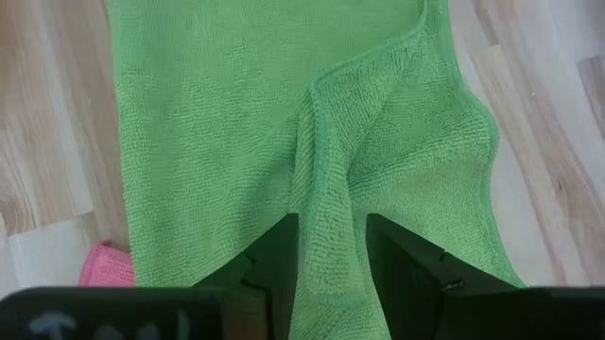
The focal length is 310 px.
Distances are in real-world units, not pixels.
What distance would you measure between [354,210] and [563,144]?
0.484 ft

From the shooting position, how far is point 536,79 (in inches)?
7.80

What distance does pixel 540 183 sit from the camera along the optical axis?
0.191m

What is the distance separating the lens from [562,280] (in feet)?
0.607

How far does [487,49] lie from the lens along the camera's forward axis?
19.7cm

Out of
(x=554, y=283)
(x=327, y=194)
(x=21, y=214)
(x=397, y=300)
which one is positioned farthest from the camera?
(x=554, y=283)

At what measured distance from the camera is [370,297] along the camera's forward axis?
0.168 meters

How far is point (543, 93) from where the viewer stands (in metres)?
0.197

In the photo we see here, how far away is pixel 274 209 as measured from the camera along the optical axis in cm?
16.4

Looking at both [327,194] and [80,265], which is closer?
[327,194]

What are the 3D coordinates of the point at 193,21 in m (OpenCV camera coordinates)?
(-0.065, -0.089, 0.180)

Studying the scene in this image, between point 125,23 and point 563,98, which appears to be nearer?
point 125,23

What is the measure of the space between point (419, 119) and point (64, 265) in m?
0.211

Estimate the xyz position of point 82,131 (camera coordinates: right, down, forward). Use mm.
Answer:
(-122, -22, 168)

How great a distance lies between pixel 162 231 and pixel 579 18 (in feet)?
0.973

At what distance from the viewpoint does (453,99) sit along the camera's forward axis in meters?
0.184

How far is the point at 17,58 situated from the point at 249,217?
157 mm

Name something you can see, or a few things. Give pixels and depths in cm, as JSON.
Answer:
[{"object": "green towel", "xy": [236, 123], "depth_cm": 17.6}]
